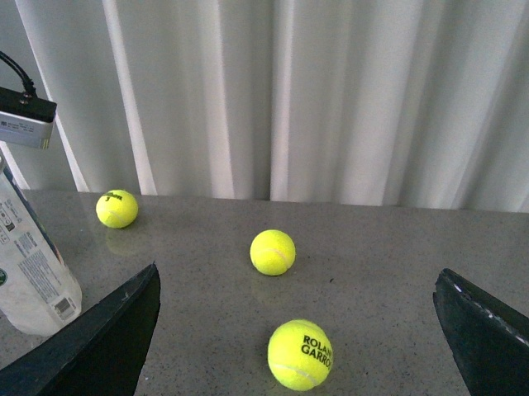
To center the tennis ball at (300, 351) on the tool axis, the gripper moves 26 millimeters right and 217 millimeters down.
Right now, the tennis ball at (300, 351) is 254 millimeters from the gripper tips.
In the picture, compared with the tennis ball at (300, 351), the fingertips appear higher.
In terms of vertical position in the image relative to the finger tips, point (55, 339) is further down.
